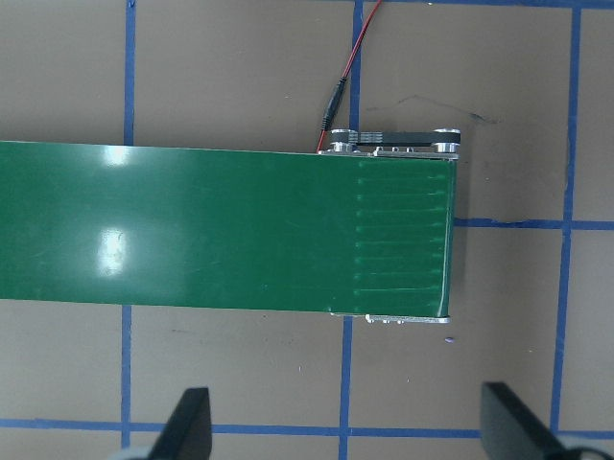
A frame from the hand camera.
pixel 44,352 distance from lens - 19 in.
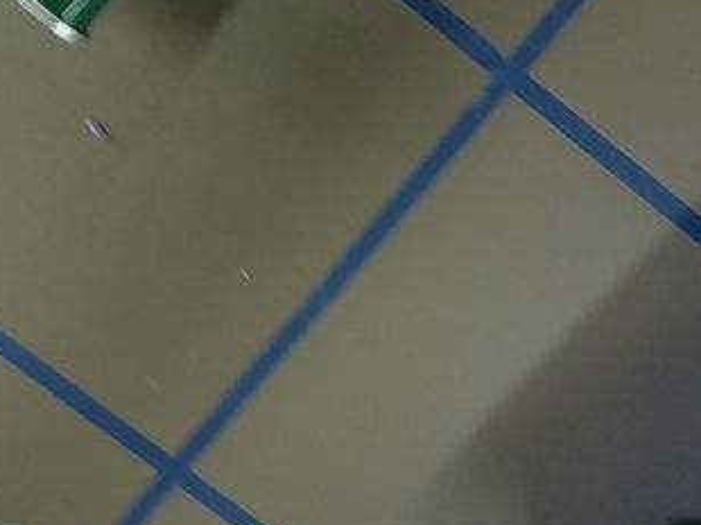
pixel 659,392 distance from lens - 20 in.
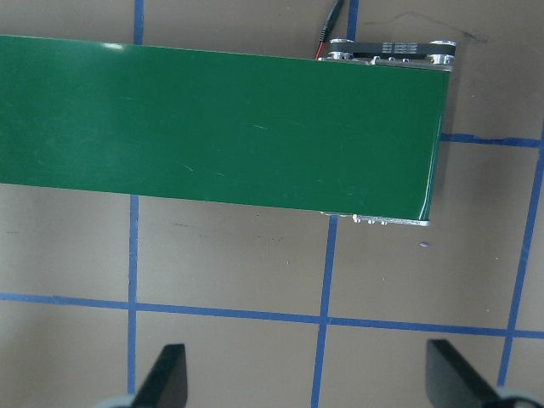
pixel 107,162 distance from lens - 16 in.
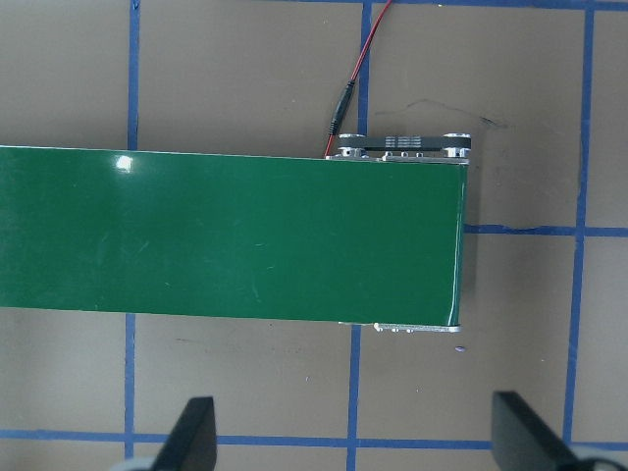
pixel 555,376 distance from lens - 20 in.
